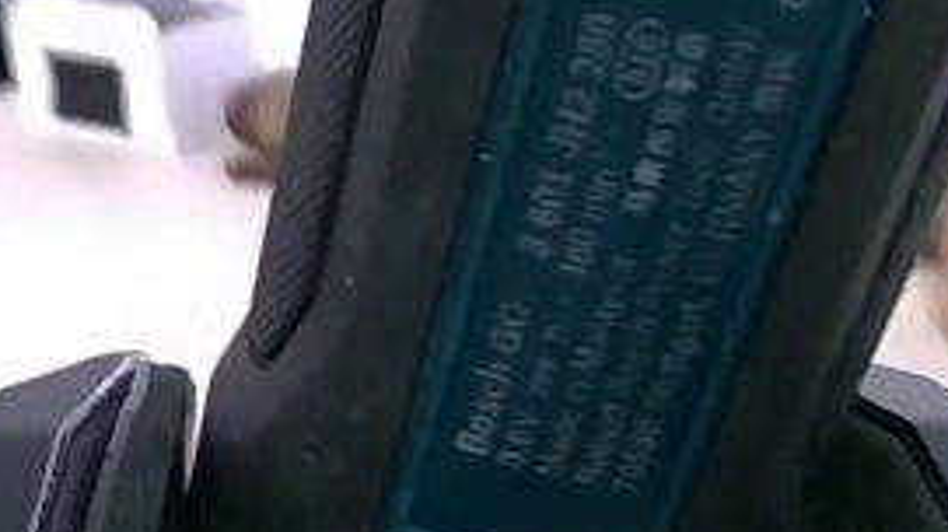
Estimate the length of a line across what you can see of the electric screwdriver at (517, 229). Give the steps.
Real span ≈ 3.1 cm
Endpoints: (291, 138), (859, 367)
Span in pixels = √((859 − 291)² + (367 − 138)²) = 612 px
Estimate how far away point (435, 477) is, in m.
0.07
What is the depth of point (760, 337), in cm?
6.6
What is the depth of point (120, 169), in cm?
61.1
